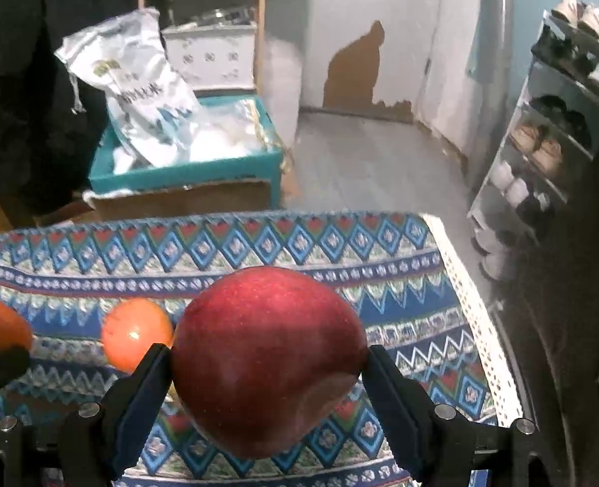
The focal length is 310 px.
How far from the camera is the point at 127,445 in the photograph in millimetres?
59

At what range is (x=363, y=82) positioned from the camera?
59.03 inches

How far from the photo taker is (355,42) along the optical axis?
52.22 inches

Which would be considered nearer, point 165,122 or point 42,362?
point 42,362

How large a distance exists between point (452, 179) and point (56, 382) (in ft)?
4.986

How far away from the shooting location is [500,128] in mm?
1053

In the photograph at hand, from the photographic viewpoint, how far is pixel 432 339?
0.276 metres

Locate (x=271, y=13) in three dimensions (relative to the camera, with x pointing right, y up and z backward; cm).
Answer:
(-6.6, 76.8, -80.6)

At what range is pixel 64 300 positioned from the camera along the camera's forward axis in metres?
0.260

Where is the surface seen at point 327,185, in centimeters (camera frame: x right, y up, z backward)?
(10.4, 21.5, -112.1)

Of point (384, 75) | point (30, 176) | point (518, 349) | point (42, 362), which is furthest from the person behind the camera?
point (384, 75)

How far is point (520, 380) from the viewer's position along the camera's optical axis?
64.1 cm

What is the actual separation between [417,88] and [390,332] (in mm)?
1722

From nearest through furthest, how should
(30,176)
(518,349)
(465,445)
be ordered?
(465,445), (30,176), (518,349)

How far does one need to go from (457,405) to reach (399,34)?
1704 millimetres

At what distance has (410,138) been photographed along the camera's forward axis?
1.547 m

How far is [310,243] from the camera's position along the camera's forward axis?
1.126ft

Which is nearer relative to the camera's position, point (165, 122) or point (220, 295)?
point (220, 295)

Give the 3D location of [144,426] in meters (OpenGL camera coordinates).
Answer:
(-0.047, -0.056, -0.074)

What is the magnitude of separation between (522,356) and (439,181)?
83.5 centimetres

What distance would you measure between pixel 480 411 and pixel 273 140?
48.9 centimetres

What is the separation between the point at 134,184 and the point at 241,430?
1.605ft

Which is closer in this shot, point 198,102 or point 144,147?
point 144,147
